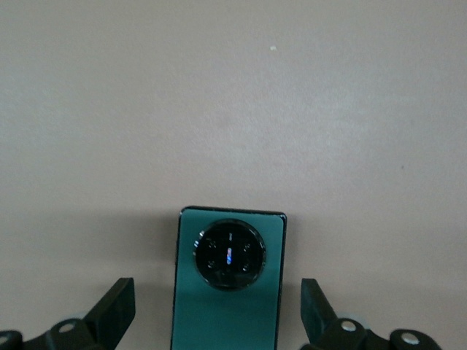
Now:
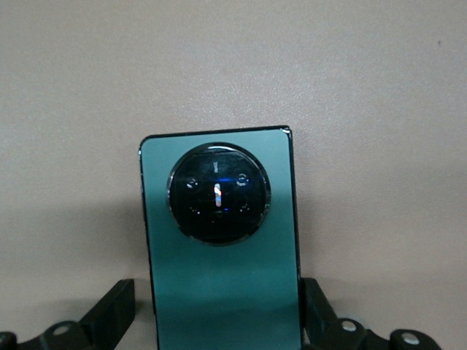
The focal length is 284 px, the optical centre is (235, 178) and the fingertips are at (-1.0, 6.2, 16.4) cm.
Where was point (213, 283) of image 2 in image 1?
[216, 316]
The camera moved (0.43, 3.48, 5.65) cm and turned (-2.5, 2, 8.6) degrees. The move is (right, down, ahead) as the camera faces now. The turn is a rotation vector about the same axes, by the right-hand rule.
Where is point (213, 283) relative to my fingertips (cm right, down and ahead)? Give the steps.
Match in image 1: (216, 316)
Lens distortion: small
Without the rotation = (216, 316) rotated by (2.5, -2, -8.6) degrees = (226, 303)
Shift in y = 303 - 283 = 20 px
Pixels from centre = 303 - 178 = 125 px
Depth = (focal length · move down - pixels from centre · move ahead) / shift = (284 · 3.48 - 125 · 5.65) / 20 = (988.32 - 706.25) / 20 = 282.07 / 20 = 14.1 cm
Right of the camera = (x - centre x) · depth / focal length = (213 - 235) · 14.1 / 284 = -1.1 cm
Down from the camera = (y - centre y) · depth / focal length = (283 - 178) · 14.1 / 284 = 5.2 cm
Offset = (right, down, depth) - fingertips = (-1.1, 5.2, 14.1) - (-1.0, 6.2, 16.4) = (-0.1, -1.0, -2.3) cm
Would the fingertips close on that exact spot? maybe
